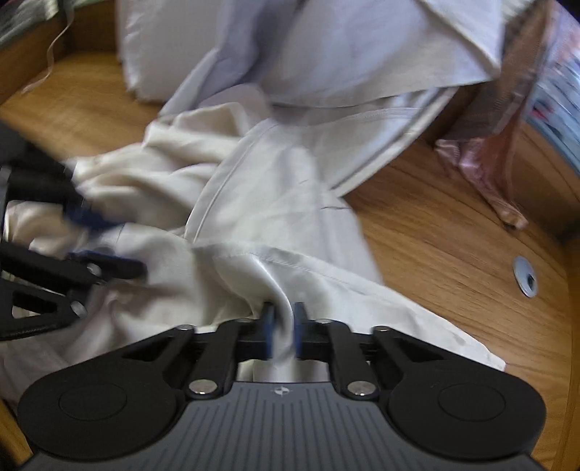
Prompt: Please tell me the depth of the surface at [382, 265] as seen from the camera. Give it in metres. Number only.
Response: 0.223

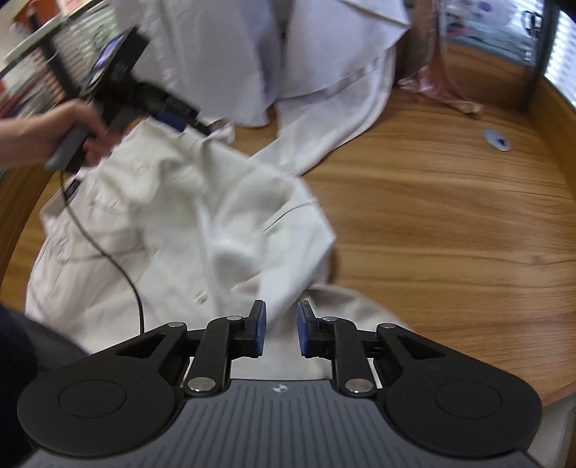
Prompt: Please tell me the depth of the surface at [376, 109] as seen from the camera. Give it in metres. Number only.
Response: 0.410

